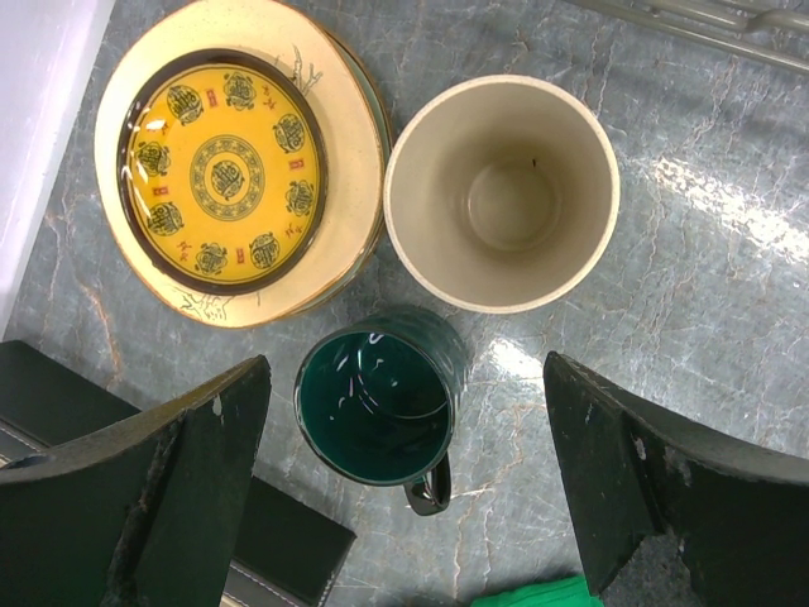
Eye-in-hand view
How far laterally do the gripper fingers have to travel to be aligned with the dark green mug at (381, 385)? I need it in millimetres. Should be 19 millimetres left.
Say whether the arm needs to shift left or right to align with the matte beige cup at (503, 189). That's right.
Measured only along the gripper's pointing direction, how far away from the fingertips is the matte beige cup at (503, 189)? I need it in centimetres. 16.9 centimetres more.
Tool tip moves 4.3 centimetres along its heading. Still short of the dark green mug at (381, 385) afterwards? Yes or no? Yes
